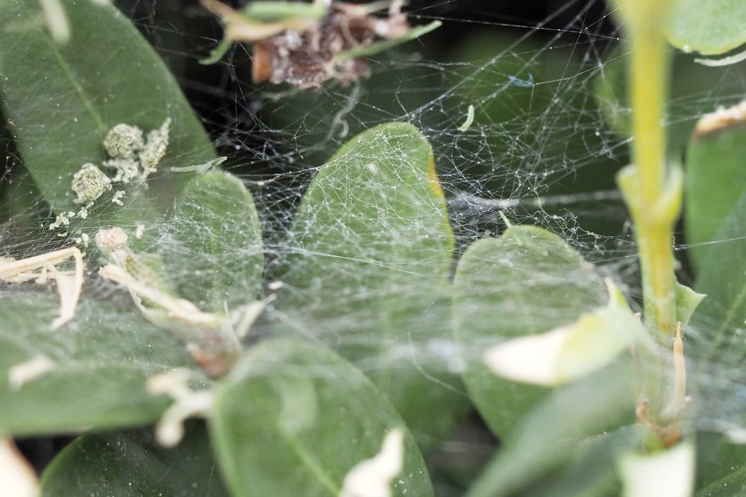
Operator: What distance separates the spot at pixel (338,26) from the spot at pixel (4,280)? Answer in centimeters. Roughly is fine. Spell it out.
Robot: Three centimetres
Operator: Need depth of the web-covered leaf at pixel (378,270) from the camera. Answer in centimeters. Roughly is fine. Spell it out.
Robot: Seven centimetres
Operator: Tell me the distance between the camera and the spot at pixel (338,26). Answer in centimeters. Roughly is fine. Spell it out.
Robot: Seven centimetres
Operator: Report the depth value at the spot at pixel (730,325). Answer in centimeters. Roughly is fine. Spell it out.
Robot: Seven centimetres
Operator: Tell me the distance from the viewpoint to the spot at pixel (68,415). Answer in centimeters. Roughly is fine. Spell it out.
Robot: Five centimetres
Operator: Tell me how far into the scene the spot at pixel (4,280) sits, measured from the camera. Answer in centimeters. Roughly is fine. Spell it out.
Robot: Seven centimetres
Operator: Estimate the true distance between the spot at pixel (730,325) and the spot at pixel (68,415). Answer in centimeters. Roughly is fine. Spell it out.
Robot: Four centimetres
